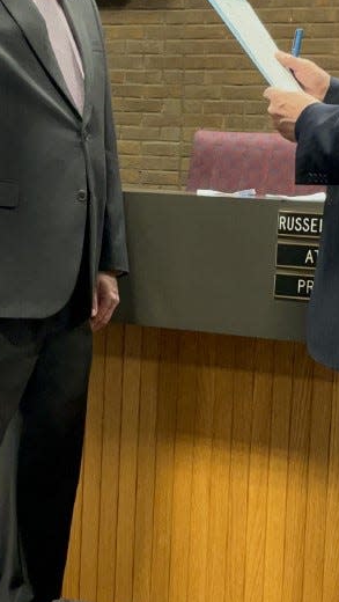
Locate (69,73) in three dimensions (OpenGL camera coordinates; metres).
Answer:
(-0.18, 0.41, -2.24)

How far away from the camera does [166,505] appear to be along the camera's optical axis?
259 centimetres

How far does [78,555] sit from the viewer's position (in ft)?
8.95

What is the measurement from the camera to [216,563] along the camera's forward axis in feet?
8.35

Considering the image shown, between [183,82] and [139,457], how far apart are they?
3.19 m

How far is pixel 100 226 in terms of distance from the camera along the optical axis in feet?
7.28

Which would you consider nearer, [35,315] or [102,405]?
[35,315]

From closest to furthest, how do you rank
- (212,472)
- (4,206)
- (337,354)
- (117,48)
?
(337,354) < (4,206) < (212,472) < (117,48)

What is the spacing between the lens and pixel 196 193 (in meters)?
2.32

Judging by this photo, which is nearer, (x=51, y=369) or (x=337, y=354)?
(x=337, y=354)

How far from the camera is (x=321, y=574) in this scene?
2.43 meters

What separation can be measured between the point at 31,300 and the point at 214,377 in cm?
56

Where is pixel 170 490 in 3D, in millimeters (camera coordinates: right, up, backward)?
(3, -395, -2578)

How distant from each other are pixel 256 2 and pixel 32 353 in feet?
11.3

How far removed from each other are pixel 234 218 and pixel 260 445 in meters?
0.50

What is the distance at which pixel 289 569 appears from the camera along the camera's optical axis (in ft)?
8.07

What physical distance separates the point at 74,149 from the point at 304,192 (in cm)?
130

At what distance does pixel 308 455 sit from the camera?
242 centimetres

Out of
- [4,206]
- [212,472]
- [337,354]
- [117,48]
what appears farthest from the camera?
[117,48]

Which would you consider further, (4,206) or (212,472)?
(212,472)

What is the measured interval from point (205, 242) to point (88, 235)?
22 cm

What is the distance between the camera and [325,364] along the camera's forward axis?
1.70 metres

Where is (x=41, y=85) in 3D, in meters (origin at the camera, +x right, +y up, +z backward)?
(-0.22, 0.37, -2.12)
